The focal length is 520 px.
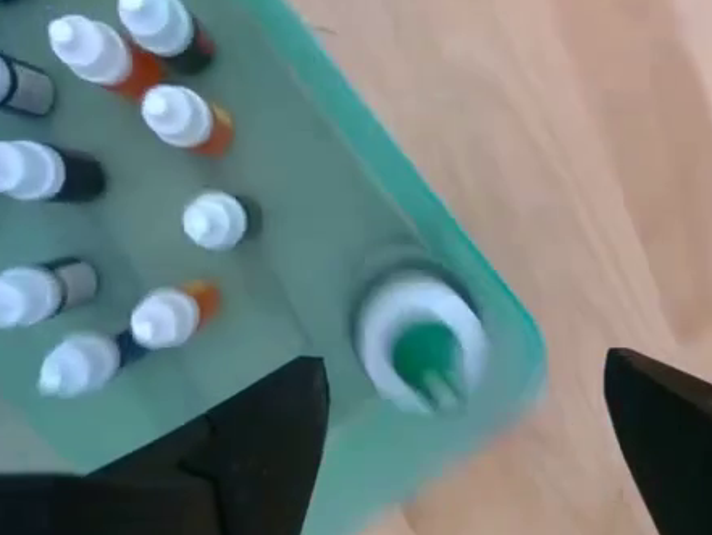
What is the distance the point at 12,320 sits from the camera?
0.578ft

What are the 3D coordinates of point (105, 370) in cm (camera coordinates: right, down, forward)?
(-8.3, 3.5, 18.6)

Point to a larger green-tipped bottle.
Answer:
(420, 345)

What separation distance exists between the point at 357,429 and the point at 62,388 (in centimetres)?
10.6

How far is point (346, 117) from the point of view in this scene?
7.96 inches

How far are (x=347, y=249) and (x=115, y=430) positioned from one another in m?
0.115

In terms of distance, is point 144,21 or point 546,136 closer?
point 144,21

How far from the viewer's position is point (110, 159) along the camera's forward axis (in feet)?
0.664

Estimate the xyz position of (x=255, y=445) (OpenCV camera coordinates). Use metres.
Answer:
(-0.013, 0.023, 0.070)

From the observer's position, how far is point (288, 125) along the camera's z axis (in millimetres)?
202

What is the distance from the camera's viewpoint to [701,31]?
7.86 inches

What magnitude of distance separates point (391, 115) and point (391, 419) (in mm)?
123

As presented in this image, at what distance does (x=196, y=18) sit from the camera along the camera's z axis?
0.645 feet

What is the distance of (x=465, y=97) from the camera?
20.2 cm

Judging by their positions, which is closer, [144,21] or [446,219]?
[144,21]

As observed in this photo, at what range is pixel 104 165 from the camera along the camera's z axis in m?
0.203

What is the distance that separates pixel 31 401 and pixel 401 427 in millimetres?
143

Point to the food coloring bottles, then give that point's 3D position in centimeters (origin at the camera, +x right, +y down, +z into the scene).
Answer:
(102, 52), at (-7.3, -6.3, 16.4)

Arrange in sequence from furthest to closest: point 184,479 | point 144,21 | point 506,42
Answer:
point 506,42
point 144,21
point 184,479
